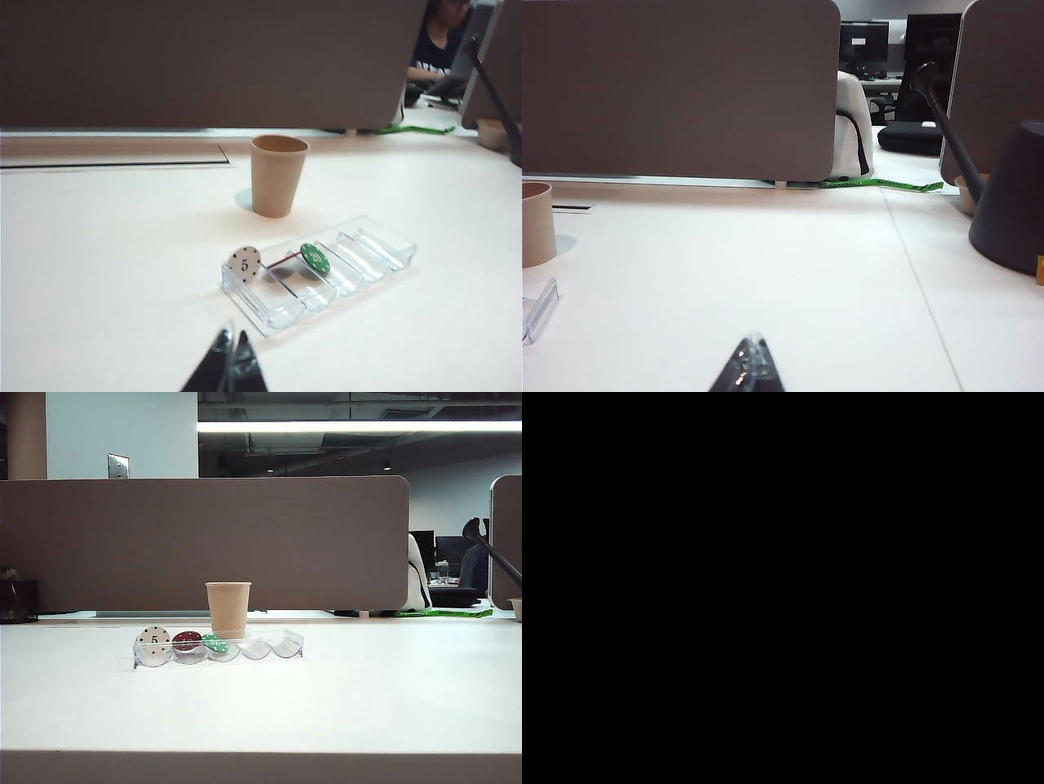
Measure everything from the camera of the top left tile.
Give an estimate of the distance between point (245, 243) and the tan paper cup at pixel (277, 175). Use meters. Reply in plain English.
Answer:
Between point (245, 243) and the tan paper cup at pixel (277, 175), the distance is 0.090 m.
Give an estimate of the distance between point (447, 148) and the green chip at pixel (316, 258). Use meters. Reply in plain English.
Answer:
Between point (447, 148) and the green chip at pixel (316, 258), the distance is 0.613 m.
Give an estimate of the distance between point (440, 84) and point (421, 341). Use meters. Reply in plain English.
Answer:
Between point (440, 84) and point (421, 341), the distance is 1.213 m.
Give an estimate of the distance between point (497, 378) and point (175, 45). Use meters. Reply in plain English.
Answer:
Between point (497, 378) and point (175, 45), the distance is 0.619 m.
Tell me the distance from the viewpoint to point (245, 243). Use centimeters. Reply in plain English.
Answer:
The camera sees point (245, 243) at a depth of 41.8 cm.
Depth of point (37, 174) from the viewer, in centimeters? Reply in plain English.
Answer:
Point (37, 174) appears at a camera distance of 51.5 cm.
